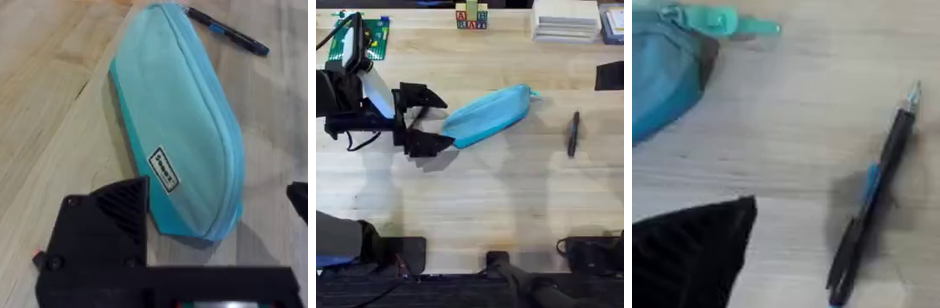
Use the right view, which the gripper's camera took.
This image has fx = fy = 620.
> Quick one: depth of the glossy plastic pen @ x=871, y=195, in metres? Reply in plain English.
Along the camera's viewing axis, the glossy plastic pen @ x=871, y=195 is 0.375 m out.
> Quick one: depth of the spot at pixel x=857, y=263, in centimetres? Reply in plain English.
Relative to the camera, the spot at pixel x=857, y=263 sits at a depth of 37.5 cm.
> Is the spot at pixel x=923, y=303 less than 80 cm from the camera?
Yes
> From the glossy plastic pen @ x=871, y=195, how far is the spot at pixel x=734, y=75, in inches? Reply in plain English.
The glossy plastic pen @ x=871, y=195 and the spot at pixel x=734, y=75 sit about 4.5 in from each other.
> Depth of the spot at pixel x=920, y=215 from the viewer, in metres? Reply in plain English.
In camera coordinates, the spot at pixel x=920, y=215 has a depth of 0.375 m.
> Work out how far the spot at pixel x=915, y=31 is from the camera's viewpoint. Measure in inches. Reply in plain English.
From where the picture was taken, the spot at pixel x=915, y=31 is about 14.8 in away.
